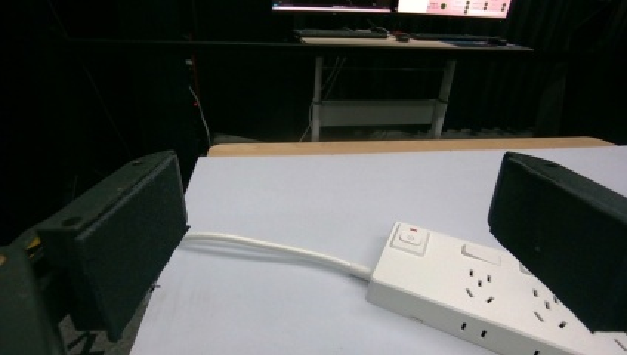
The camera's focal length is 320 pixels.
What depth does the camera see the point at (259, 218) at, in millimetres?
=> 353
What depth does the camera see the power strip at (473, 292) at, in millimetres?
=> 237
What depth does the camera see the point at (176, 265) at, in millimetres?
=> 284
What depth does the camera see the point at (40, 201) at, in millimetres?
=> 1179
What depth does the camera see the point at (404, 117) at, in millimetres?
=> 1872
